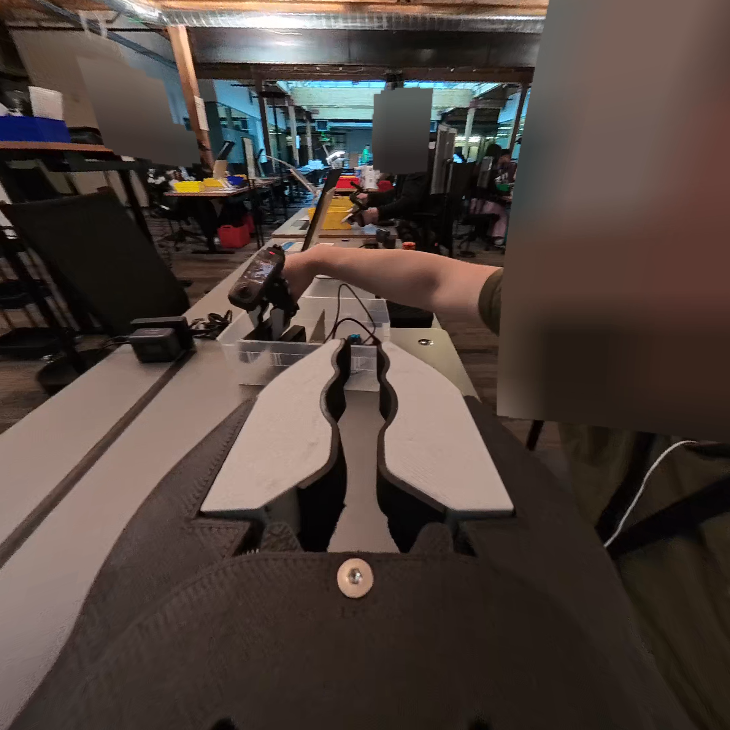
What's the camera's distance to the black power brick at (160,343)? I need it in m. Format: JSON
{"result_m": 0.612}
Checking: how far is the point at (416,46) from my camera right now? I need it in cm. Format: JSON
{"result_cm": 477.3}
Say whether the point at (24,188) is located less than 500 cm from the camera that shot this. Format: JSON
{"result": true}
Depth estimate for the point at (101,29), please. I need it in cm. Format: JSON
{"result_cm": 468.8}
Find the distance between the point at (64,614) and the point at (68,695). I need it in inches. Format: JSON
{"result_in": 15.0}
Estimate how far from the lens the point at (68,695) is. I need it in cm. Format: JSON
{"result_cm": 4.2}
